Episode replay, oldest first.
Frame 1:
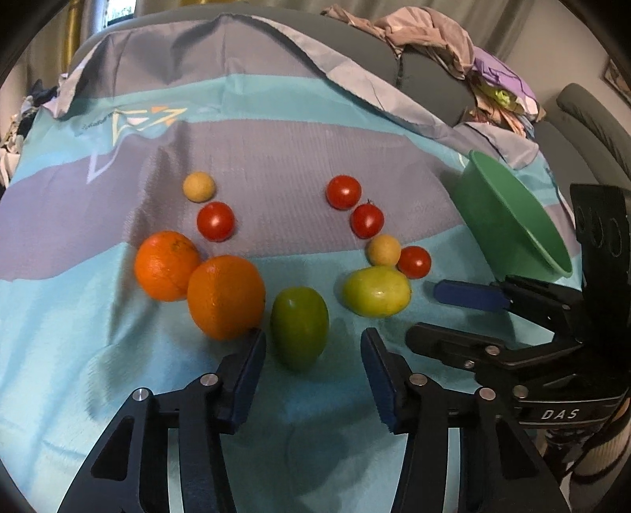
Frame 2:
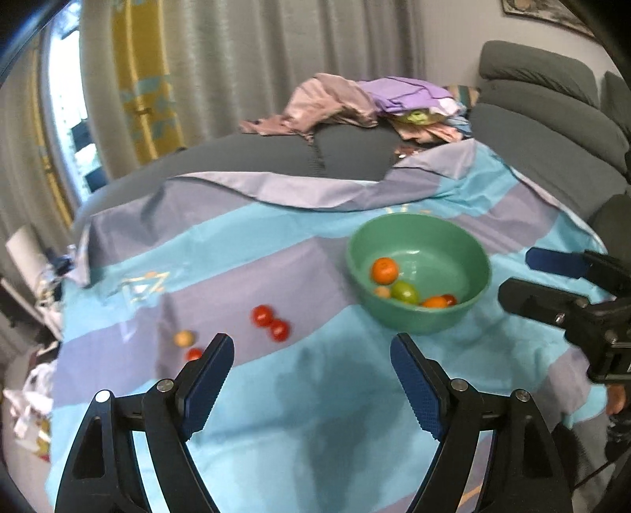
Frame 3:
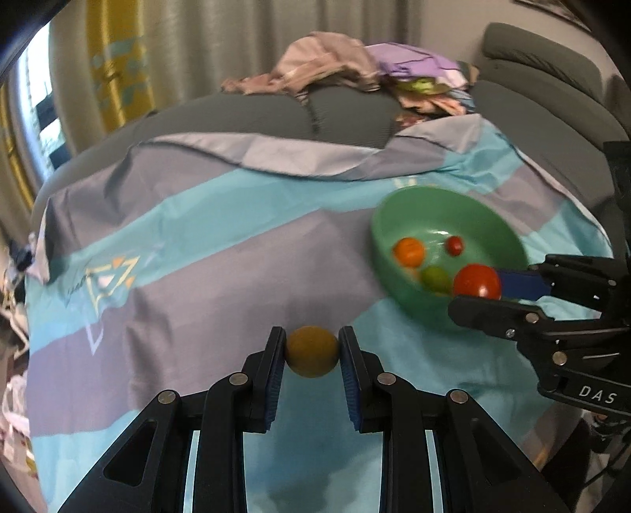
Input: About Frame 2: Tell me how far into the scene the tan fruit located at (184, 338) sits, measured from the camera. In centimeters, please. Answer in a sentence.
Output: The camera is 30.4 centimetres from the tan fruit located at (184, 338).
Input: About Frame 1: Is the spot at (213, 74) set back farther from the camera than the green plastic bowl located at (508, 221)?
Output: yes
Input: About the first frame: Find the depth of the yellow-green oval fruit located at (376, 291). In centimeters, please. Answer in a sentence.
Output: The yellow-green oval fruit located at (376, 291) sits about 14.1 centimetres away.
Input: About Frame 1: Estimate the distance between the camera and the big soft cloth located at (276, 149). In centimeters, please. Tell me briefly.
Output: Close to 22.3 centimetres.
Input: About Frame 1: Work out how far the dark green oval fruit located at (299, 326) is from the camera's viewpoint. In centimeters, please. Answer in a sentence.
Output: The depth is 11.9 centimetres.
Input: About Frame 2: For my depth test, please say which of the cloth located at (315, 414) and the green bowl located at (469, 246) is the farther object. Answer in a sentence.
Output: It's the green bowl.
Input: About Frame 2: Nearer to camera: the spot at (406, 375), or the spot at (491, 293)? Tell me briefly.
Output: The spot at (406, 375), it seems.
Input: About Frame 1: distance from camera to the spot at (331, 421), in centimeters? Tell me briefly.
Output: Depth: 10.7 centimetres.
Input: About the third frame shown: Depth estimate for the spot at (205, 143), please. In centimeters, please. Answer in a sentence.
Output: It's roughly 38.7 centimetres from the lens.
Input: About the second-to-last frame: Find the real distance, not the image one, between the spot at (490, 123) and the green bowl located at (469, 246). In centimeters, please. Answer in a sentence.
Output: It's about 64.0 centimetres.
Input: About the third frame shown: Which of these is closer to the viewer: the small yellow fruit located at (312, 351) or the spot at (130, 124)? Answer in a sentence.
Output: The small yellow fruit located at (312, 351) is in front.
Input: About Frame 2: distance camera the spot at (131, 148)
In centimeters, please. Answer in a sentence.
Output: It's 70.7 centimetres away.
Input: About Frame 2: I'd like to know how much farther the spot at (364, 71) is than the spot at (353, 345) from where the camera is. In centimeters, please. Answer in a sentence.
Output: The spot at (364, 71) is farther by 62.4 centimetres.
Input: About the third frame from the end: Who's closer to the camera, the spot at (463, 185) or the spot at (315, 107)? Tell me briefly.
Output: The spot at (463, 185), by the look of it.
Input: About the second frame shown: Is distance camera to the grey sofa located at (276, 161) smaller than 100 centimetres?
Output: yes
